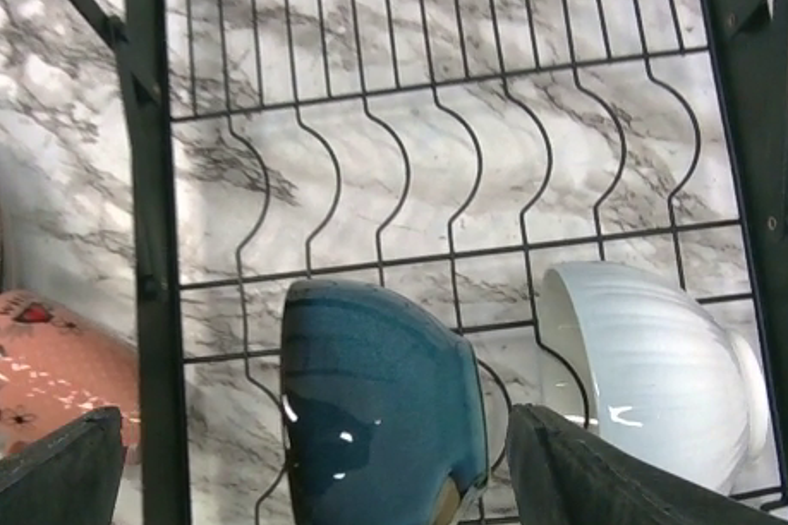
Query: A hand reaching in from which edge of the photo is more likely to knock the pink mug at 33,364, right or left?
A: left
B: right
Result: A: left
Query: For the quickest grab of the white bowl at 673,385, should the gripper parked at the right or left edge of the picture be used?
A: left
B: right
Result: B: right
